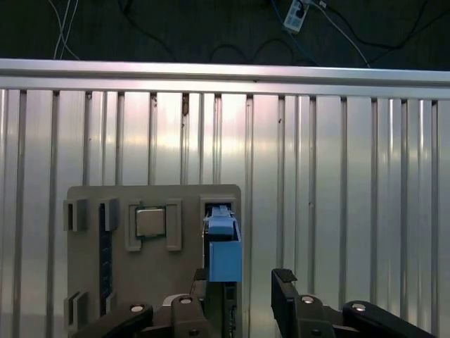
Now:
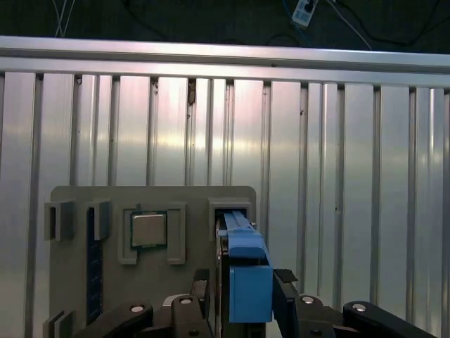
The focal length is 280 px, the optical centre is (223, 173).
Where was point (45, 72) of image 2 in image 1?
[60, 90]
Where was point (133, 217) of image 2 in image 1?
[137, 212]
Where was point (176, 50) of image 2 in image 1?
[172, 69]
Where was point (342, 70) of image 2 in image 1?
[314, 84]
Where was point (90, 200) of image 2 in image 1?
[101, 197]
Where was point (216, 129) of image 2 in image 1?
[207, 136]
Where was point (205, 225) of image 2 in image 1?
[198, 218]
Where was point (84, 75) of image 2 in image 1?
[93, 92]
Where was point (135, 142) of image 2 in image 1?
[138, 148]
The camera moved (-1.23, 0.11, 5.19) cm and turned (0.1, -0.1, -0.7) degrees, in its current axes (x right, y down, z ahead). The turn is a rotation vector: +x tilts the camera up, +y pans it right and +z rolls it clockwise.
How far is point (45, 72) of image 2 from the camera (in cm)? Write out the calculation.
Same point in image 1: (60, 90)
Lens distortion: small
Without the rotation = (60, 90) rotated by (-0.1, 0.1, 0.7) degrees = (62, 89)
Shift in x = 62 - 45 = 17 px
Pixels from centre = 62 - 223 = -161 px
Depth = (focal length * move right - pixels from centre * move ahead) / shift = (280 * (-1.23) - (-161) * 5.19) / 17 = (-344.4 - (-835.59)) / 17 = 491.19 / 17 = 28.9 cm
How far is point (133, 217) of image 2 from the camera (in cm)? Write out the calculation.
Same point in image 1: (137, 212)
Lens distortion: small
Without the rotation = (137, 212) rotated by (-0.1, 0.1, 0.7) degrees = (137, 211)
Shift in y = 211 - 217 = -6 px, too small to triangulate
Depth by eye ~ 26.8 cm
